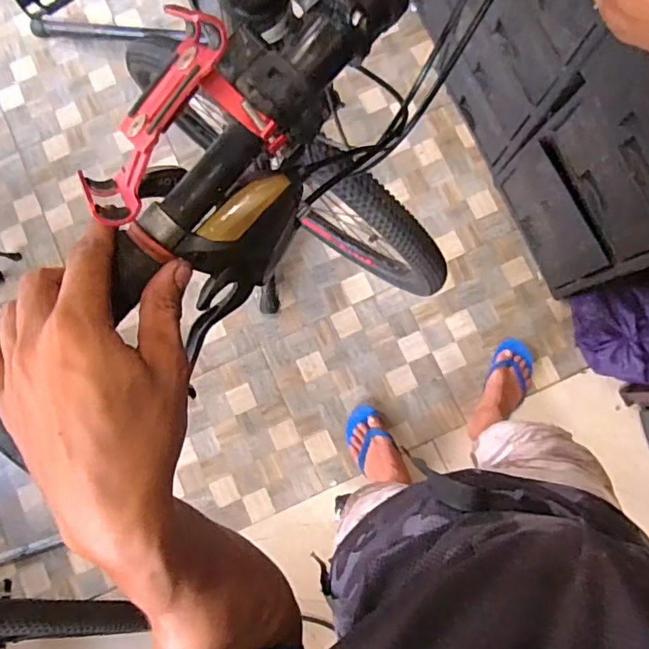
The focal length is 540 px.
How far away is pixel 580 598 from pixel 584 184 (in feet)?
3.366

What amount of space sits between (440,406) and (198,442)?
24.36 inches

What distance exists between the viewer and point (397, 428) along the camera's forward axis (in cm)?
137.6

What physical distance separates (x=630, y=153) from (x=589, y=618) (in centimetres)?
91.2

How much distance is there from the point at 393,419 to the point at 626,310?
0.602 meters

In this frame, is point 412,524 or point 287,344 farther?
point 287,344

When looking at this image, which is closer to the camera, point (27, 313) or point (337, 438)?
point (27, 313)

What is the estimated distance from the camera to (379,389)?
1.393m

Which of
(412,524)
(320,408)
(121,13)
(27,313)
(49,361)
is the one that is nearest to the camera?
(49,361)

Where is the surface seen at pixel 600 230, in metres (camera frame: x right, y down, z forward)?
(0.574, -0.197, 1.133)

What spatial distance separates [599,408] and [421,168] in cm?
77.4

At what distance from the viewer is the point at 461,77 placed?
141.1cm

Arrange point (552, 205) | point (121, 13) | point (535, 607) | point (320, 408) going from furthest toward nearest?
point (121, 13) → point (320, 408) → point (552, 205) → point (535, 607)

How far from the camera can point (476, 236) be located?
57.04 inches

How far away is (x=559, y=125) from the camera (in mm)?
1122

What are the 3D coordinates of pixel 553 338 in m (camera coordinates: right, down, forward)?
(0.590, 0.037, 1.401)

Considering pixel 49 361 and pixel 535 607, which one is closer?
pixel 49 361

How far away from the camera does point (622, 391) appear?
1368mm

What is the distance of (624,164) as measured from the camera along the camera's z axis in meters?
0.995

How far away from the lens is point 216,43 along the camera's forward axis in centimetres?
23.9

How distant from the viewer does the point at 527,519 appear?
0.432m

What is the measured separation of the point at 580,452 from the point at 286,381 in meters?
0.795

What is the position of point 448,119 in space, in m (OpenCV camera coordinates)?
(0.347, -0.572, 1.510)
